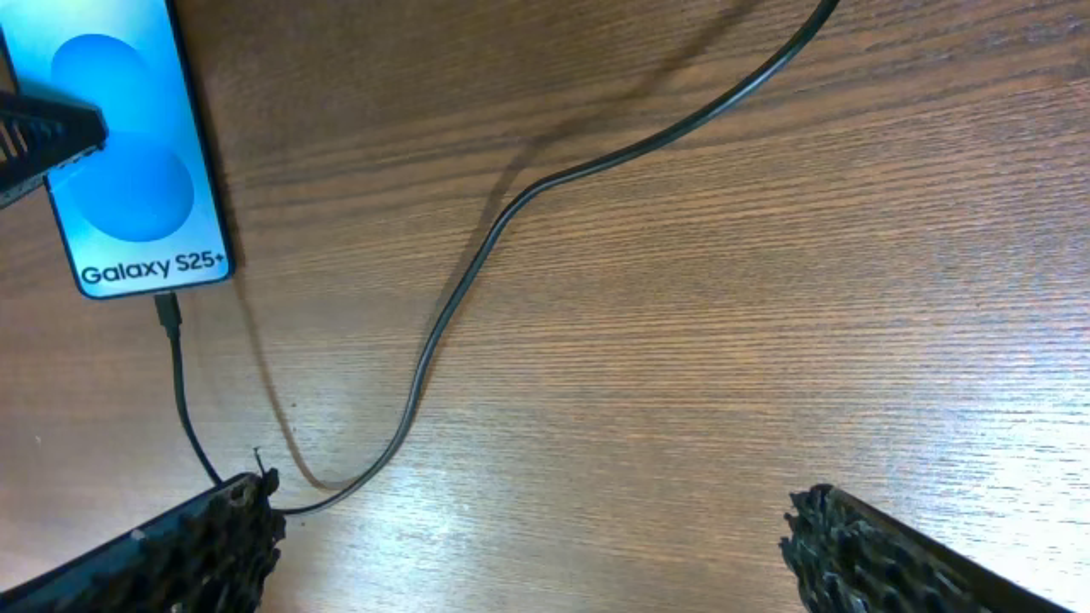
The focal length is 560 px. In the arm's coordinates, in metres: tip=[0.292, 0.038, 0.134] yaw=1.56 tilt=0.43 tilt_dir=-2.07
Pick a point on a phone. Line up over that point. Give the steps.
Phone: at (96, 57)
Going straight down, the gripper lands at: (675, 315)
Error right in the picture ~ -0.284 m
Error up in the picture ~ 0.112 m
Picture right, in the arm's axes = (cos(yaw), sin(yaw)) = (cos(1.56), sin(1.56)) = (0.011, 1.000)
Picture up, in the arm's axes = (-sin(yaw), cos(yaw)) = (-1.000, 0.011)
Move = error right * picture right + error up * picture up = -0.284 * (0.011, 1.000) + 0.112 * (-1.000, 0.011) = (-0.115, -0.283) m
Target = tip + move = (0.292, 0.038) + (-0.115, -0.283) = (0.177, -0.245) m
Distance to move = sqrt((-0.115)**2 + (-0.283)**2) = 0.305 m
Lined up already (within 0.02 m)? 0.305 >= 0.02, so no
